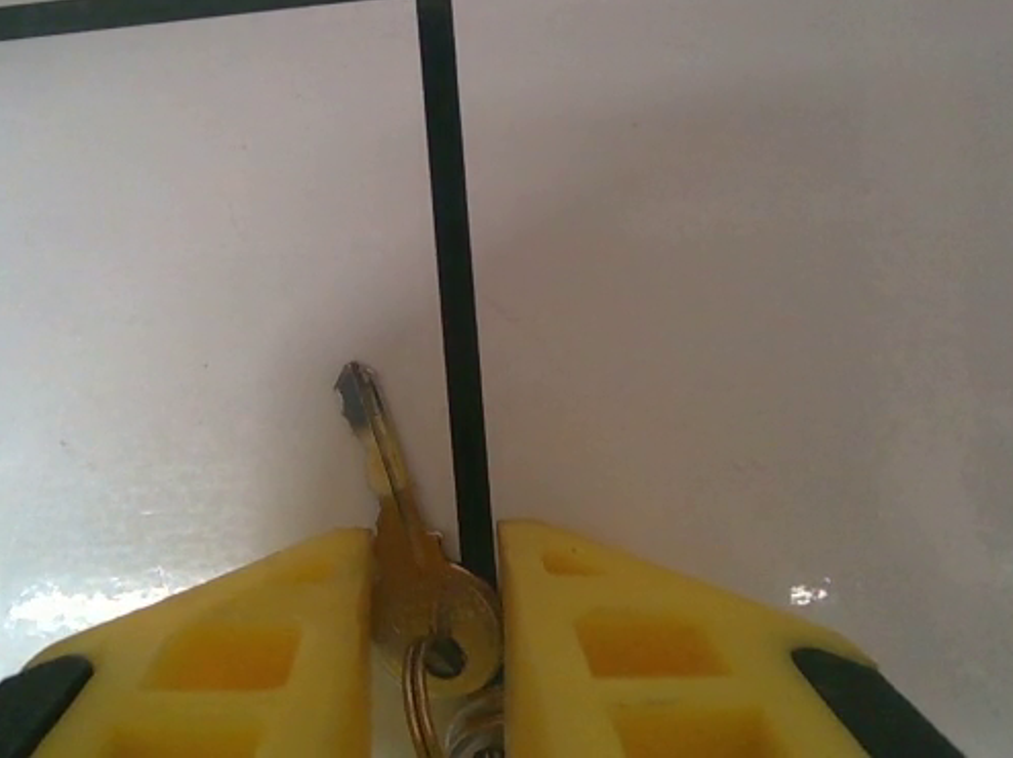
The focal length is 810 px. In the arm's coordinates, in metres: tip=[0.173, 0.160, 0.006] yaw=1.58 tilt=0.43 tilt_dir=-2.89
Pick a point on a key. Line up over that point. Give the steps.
Key: at (388, 523)
Going straight down, the gripper lands at: (433, 573)
Offset right in the picture ≈ -0.005 m
Offset up in the picture ≈ 0.006 m
Picture right, in the arm's axes = (cos(yaw), sin(yaw)) = (cos(1.58), sin(1.58)) = (-0.009, 1.000)
Picture up, in the arm's axes = (-sin(yaw), cos(yaw)) = (-1.000, -0.009)
Move = offset right × picture right + offset up × picture up = -0.005 × (-0.009, 1.000) + 0.006 × (-1.000, -0.009) = (-0.006, -0.005) m
Goal = tip + move = (0.173, 0.160) + (-0.006, -0.005) = (0.167, 0.155) m
Length of the move = √((-0.006)² + (-0.005)²) = 0.008 m
Lined up before the move (within 0.02 m)? 0.008 < 0.02, so yes
